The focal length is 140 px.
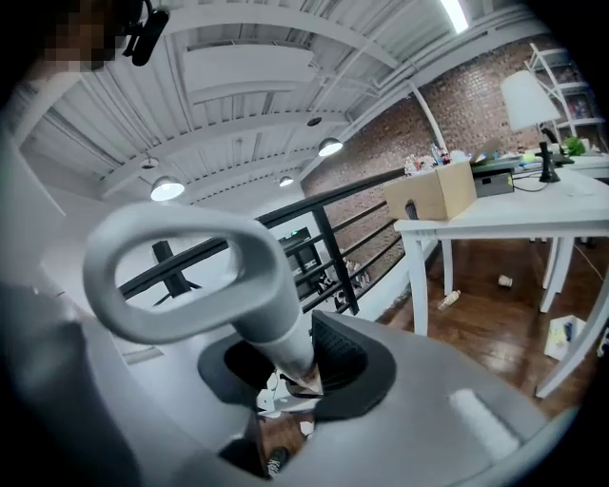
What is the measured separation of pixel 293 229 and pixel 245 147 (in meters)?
4.02

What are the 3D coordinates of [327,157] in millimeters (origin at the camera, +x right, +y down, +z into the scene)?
(936, -2863, 4532)

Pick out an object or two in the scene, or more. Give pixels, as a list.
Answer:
- handle (271, 323)

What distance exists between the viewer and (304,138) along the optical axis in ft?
12.70

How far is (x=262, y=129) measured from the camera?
7.582 ft

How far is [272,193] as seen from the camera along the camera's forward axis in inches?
239.86

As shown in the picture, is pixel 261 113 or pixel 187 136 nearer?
pixel 187 136

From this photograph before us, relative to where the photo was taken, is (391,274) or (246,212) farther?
(246,212)

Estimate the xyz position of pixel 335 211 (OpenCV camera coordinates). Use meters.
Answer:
(1.350, -1.112, 5.457)

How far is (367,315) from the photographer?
3.118 feet

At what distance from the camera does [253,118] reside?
2149mm

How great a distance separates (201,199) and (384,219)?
21.250ft

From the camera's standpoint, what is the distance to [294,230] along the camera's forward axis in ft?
21.52

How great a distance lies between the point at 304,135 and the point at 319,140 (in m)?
0.92

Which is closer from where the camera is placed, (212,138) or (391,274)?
(391,274)

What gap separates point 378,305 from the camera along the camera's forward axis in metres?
0.98

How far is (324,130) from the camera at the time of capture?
148.04 inches

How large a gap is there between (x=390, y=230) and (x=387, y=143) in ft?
7.42
